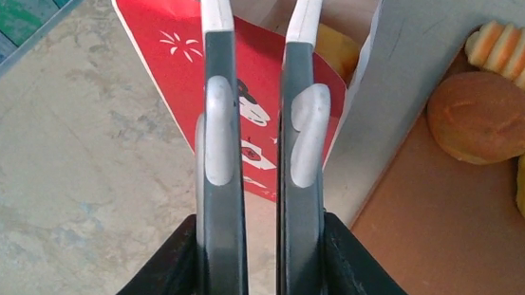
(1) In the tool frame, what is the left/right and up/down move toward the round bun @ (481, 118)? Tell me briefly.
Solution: It's 202 mm to the right and 93 mm down.
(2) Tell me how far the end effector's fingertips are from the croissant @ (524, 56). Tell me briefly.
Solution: Something like 391 mm.
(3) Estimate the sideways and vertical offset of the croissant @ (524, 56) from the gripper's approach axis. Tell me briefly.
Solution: It's 264 mm to the right and 54 mm down.
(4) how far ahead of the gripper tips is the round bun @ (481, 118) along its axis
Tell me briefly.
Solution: Still 227 mm.
